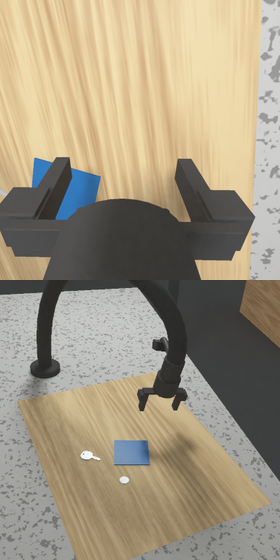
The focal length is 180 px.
the spot at [256, 118] depth estimate (cm) = 18.9
camera proximity the spot at [279, 142] vs the spot at [71, 207] = spot at [279, 142]
farther of the spot at [11, 167] and the spot at [109, 87] = spot at [11, 167]
